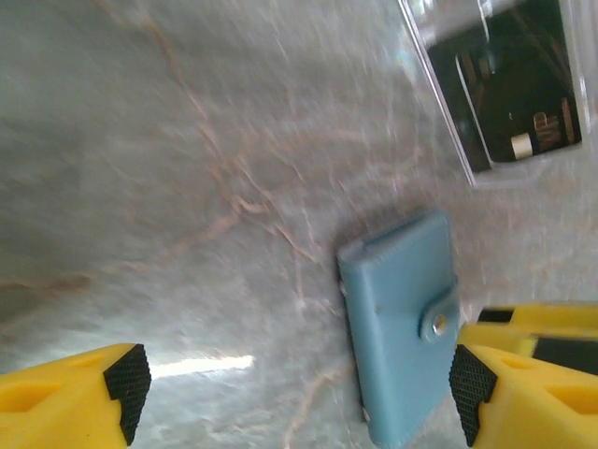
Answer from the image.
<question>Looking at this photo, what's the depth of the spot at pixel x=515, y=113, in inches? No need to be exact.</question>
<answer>Maybe 7 inches.</answer>
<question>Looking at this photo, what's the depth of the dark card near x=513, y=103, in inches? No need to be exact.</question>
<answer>Maybe 7 inches.</answer>
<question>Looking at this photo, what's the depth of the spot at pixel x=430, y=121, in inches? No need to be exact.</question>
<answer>Maybe 8 inches.</answer>
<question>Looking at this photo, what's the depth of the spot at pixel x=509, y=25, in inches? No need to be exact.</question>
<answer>Maybe 7 inches.</answer>
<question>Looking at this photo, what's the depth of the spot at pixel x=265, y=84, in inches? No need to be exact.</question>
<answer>Maybe 5 inches.</answer>
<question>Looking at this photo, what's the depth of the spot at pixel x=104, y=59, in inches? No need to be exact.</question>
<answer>Maybe 4 inches.</answer>
